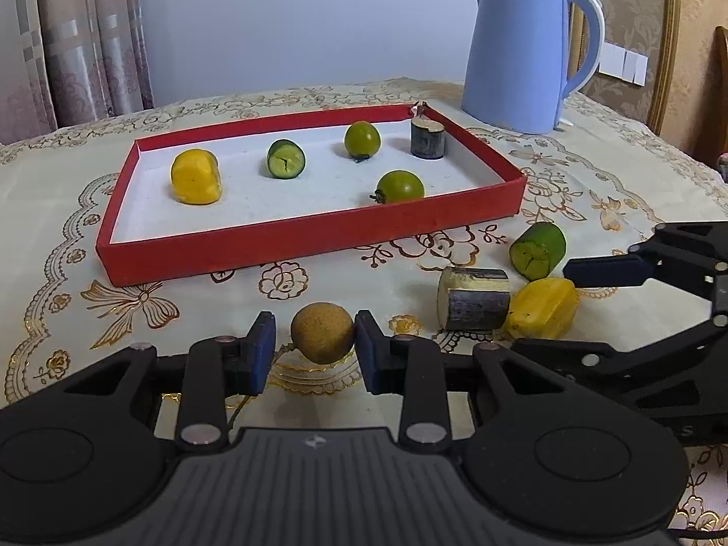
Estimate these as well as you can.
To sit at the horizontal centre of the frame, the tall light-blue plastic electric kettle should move left.
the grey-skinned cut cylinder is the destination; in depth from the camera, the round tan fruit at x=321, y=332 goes farther
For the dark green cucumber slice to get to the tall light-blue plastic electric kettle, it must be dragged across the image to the right.
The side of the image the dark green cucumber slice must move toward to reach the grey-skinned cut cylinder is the right.
